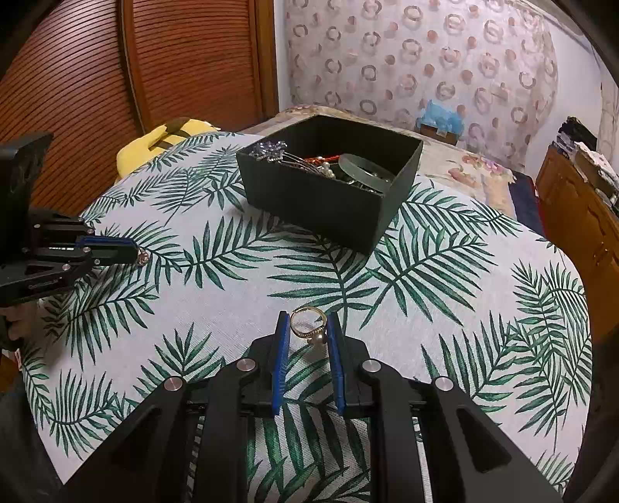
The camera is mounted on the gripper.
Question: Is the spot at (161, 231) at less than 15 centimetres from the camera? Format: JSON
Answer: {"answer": false}

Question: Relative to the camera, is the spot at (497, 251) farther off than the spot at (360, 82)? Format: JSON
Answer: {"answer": false}

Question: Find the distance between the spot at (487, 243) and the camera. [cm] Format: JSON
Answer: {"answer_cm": 18.3}

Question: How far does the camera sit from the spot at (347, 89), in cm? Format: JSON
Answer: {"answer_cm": 165.2}

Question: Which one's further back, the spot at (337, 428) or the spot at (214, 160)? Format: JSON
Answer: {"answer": "spot at (214, 160)"}

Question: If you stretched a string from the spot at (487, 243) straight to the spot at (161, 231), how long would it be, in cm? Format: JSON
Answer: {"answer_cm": 32.2}

